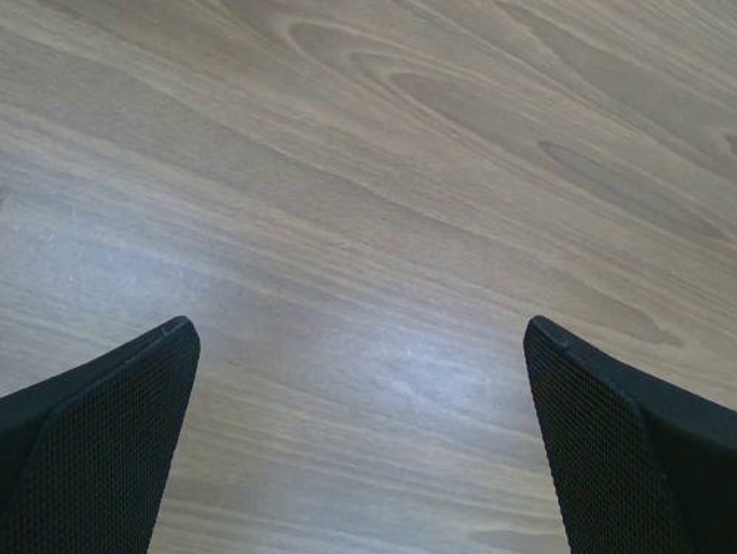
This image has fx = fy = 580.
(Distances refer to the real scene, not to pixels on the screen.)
Question: Determine the distance from pixel (x=114, y=275) to pixel (x=300, y=225). Spell it out.
Answer: Three inches.

Question: distance from camera to pixel (x=285, y=80)? Spell it out.
Answer: Eleven inches.

Question: How long would a straight line from pixel (x=247, y=225) to pixel (x=294, y=14) be? Spell it out.
Answer: Four inches.

Question: Calculate the distance from pixel (x=721, y=219) to pixel (x=285, y=80). Spell it out.
Answer: Twelve inches.

Question: Of pixel (x=114, y=275) and pixel (x=294, y=14), which sits deeper in the scene?
Answer: Pixel (x=294, y=14).

Question: Farther one, pixel (x=300, y=225) or pixel (x=721, y=219)?
Answer: Pixel (x=721, y=219).

